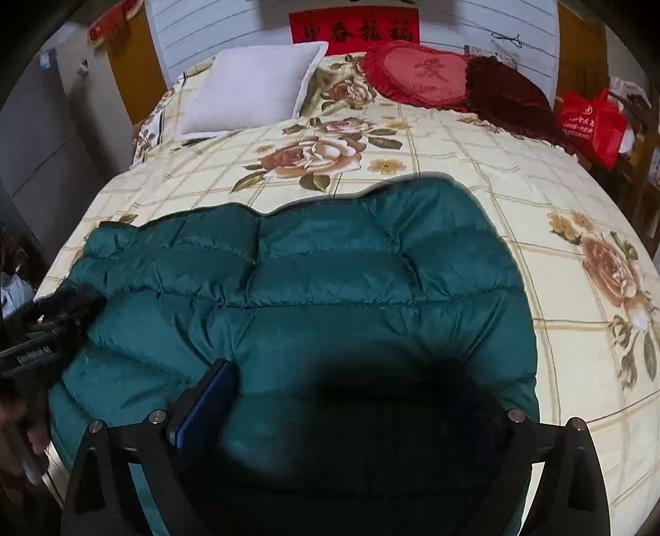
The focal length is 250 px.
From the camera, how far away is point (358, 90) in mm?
686

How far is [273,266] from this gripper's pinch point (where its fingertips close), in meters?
0.064

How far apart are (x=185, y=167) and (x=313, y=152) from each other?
0.322 metres

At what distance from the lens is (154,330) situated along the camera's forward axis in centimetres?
11.6

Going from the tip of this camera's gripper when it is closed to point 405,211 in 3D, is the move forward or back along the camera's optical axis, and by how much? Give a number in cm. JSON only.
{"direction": "forward", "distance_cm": 2.3}

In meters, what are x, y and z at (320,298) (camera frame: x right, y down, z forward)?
(-0.006, 0.003, 0.127)

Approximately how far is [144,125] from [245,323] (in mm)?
1096

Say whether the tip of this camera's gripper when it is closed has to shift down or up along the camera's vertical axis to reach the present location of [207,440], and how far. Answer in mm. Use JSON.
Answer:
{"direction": "down", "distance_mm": 20}

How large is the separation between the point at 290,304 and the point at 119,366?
0.372ft

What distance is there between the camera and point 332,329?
0.117 metres

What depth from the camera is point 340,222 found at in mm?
156

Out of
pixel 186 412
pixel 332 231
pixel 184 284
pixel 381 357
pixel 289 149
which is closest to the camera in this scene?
pixel 186 412

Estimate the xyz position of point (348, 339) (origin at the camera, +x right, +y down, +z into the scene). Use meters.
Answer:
(0.007, 0.021, 0.113)

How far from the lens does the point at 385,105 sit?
0.674 m

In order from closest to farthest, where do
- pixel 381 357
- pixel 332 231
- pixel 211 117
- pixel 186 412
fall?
pixel 186 412
pixel 381 357
pixel 332 231
pixel 211 117

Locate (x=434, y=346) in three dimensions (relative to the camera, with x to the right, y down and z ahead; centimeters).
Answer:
(4.8, 2.5, 11.0)

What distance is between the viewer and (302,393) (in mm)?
105

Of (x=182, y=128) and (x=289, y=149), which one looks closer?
(x=289, y=149)

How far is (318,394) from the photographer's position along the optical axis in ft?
0.342

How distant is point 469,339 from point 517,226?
22.8 cm

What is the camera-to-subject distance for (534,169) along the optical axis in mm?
325

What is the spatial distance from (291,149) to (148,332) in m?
0.412

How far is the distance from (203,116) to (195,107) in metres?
0.063

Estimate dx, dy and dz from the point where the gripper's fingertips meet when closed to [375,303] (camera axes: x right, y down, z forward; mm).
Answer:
(20, -31, -6)

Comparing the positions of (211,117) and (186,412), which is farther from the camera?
(211,117)

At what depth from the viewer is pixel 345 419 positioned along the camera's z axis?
0.312ft

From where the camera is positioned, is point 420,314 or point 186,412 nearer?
point 186,412
